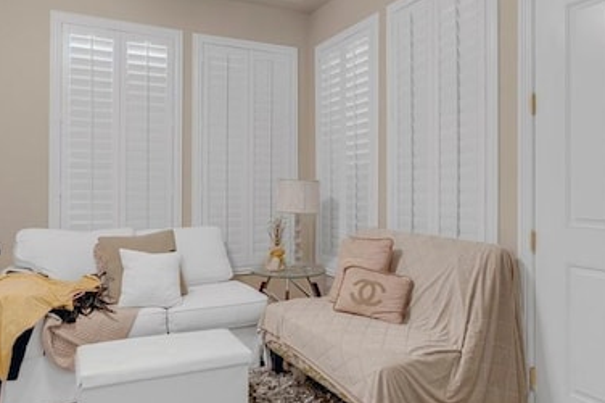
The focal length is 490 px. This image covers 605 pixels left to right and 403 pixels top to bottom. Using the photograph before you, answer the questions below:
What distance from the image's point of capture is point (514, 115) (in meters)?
2.50

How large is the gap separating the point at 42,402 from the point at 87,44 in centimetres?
248

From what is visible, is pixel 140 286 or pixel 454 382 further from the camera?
pixel 140 286

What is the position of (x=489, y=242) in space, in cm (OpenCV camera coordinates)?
(101, 22, 265)

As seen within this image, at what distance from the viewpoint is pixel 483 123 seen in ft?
8.74

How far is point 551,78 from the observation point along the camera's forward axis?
2.31m

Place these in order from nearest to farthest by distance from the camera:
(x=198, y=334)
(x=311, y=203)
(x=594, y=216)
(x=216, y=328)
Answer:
1. (x=594, y=216)
2. (x=198, y=334)
3. (x=216, y=328)
4. (x=311, y=203)

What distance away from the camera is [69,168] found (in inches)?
144

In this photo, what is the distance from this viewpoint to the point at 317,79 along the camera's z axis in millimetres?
4359

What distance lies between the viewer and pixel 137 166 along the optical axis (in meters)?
3.86

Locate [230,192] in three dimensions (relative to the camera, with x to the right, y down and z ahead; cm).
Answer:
(-61, -8, 420)

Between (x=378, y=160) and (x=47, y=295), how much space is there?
2.28 metres

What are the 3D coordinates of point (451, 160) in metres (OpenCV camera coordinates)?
(0.89, -0.25, 2.91)

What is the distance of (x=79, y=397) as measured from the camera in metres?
2.13

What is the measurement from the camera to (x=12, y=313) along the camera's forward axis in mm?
2606

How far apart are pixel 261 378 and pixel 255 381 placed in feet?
0.22

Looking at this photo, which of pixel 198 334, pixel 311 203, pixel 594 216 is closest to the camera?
pixel 594 216

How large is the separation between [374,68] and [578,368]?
91.0 inches

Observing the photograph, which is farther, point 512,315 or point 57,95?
point 57,95

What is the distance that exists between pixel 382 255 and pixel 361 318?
1.44 feet

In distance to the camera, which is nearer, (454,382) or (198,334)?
(454,382)

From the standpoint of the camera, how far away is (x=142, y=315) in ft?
9.67

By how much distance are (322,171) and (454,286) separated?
1964 mm
